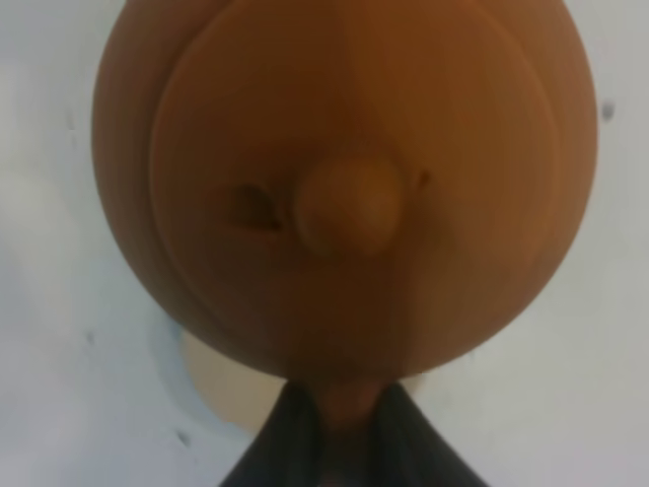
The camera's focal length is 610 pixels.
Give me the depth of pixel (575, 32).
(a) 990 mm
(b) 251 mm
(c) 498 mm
(b)
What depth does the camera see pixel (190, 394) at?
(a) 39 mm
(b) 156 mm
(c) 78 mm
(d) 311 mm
(d)
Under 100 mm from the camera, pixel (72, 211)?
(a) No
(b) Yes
(a)
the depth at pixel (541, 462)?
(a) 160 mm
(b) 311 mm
(b)
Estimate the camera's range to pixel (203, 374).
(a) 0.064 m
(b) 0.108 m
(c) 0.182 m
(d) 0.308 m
(d)
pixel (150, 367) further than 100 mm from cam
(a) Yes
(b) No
(a)
